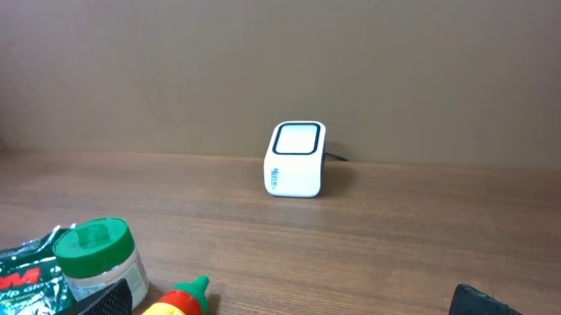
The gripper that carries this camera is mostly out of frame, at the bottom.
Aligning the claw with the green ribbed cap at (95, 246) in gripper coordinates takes 17.9 cm left and 10.9 cm down.
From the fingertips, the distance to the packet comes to 39.3 cm.
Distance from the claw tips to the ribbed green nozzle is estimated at 24.7 cm.
